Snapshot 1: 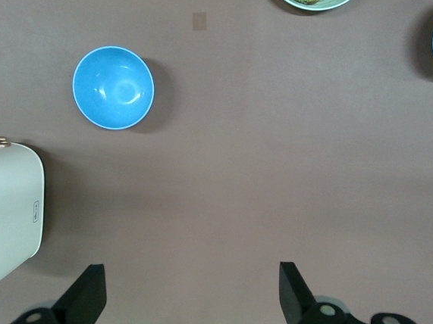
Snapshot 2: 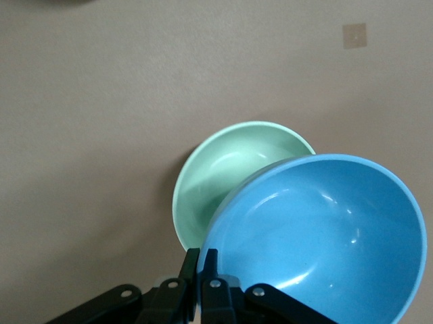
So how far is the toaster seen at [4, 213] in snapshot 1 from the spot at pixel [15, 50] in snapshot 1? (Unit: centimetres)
about 29 cm
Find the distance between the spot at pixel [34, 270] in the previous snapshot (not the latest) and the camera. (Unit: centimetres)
about 60 cm
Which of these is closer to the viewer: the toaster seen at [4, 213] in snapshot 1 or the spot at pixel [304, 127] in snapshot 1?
the toaster seen at [4, 213] in snapshot 1
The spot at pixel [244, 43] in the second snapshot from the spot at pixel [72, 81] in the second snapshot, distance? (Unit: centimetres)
about 15 cm
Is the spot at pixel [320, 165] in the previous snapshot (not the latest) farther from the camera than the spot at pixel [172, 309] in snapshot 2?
yes
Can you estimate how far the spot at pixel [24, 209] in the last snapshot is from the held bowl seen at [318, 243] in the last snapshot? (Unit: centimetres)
about 24 cm
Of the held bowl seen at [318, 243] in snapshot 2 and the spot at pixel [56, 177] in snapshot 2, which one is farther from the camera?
the spot at pixel [56, 177] in snapshot 2
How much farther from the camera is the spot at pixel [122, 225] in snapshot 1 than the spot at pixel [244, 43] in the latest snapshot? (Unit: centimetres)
34 cm
